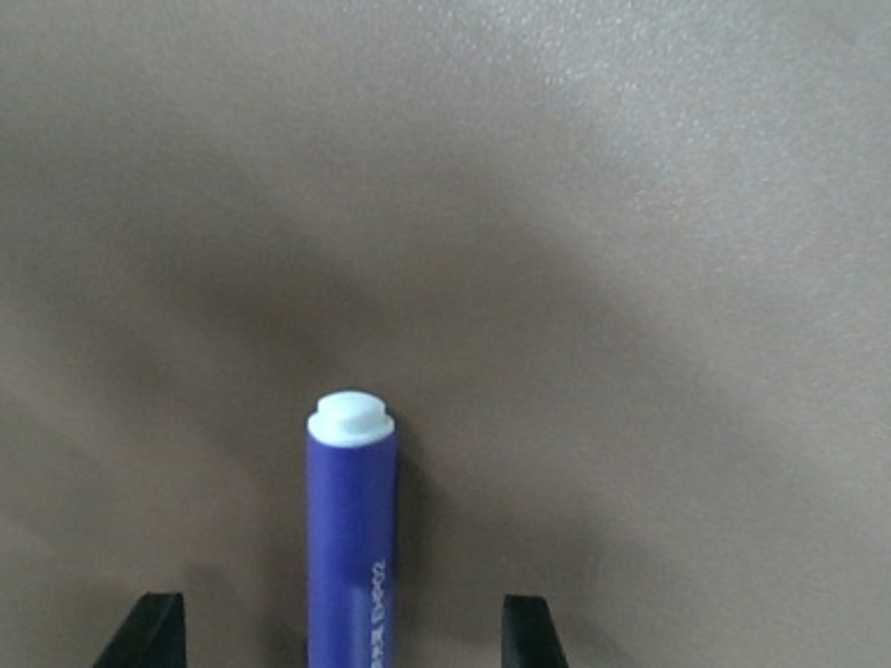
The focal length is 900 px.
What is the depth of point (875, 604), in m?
0.161
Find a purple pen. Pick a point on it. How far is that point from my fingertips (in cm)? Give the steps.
Where the fingertips would meet: pixel (340, 642), depth ≈ 16.4 cm
Purple pen: pixel (349, 627), depth ≈ 15.7 cm
Forward = object depth - fingertip depth = 15.7 - 16.4 = -0.7 cm
Right of the fingertips ≈ 0.2 cm
Down from the fingertips ≈ -0.5 cm
Distance = √(forward² + right² + down²) = √((-0.7)² + 0.2² + (-0.5)²) = 0.9 cm
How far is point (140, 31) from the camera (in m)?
0.146
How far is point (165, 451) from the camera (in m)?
0.163
